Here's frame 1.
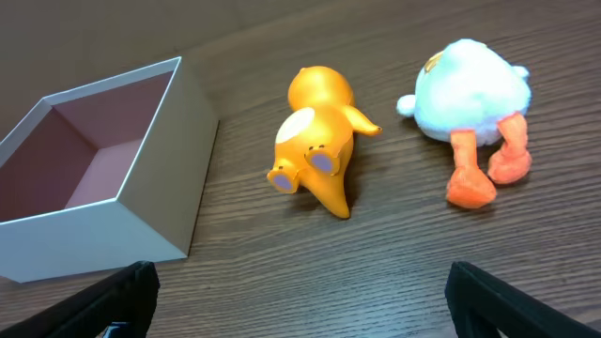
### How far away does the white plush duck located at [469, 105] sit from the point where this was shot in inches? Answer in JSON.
{"result_in": 8.6}

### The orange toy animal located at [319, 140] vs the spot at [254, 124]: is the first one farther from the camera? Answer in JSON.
{"result": false}

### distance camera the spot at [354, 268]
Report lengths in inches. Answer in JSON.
{"result_in": 8.7}

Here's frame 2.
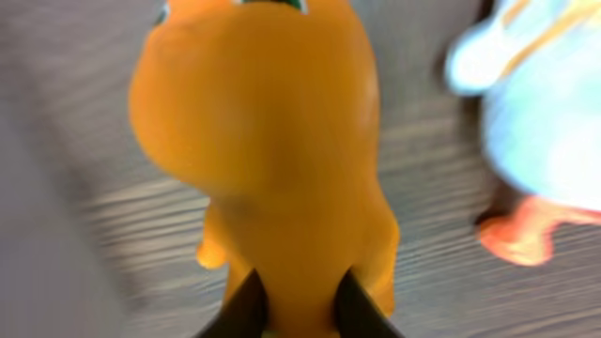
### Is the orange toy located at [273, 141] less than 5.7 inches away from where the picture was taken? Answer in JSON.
{"result": true}

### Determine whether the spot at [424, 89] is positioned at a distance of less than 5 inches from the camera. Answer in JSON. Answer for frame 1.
{"result": false}

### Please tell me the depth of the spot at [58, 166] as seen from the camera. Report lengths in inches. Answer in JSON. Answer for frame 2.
{"result_in": 6.7}

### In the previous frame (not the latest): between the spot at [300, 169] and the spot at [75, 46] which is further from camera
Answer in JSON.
{"result": "spot at [75, 46]"}

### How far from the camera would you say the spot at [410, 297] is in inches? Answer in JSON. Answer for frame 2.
{"result_in": 7.9}

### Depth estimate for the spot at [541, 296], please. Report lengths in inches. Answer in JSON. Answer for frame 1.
{"result_in": 7.1}

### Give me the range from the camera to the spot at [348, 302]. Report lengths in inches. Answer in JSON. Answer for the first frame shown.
{"result_in": 8.1}

